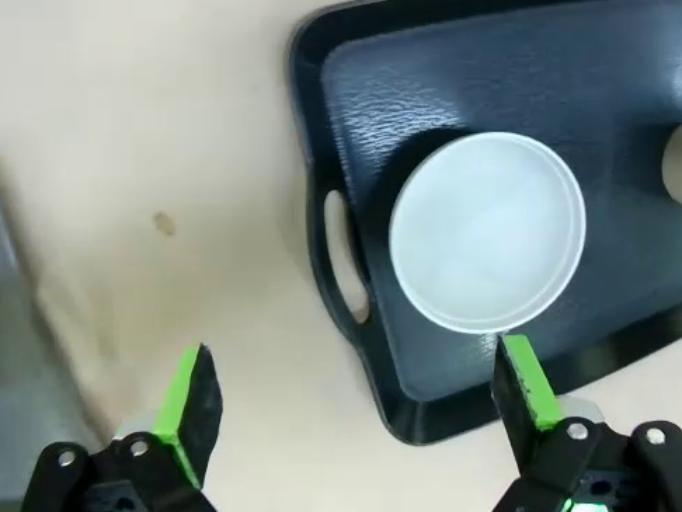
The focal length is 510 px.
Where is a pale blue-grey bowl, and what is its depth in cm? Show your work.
Position in the image: (487, 230)
Edge pixels: (487, 132), (487, 333)
Size in pixels = 333 - 132 = 201 px
Actual size: about 11.2 cm
Depth = focal length * actual size / size in pixels = 510 * 11.2 / 201 = 28.4 cm
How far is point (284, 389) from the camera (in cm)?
32.6
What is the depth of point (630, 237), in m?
0.354
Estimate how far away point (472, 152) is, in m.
0.272
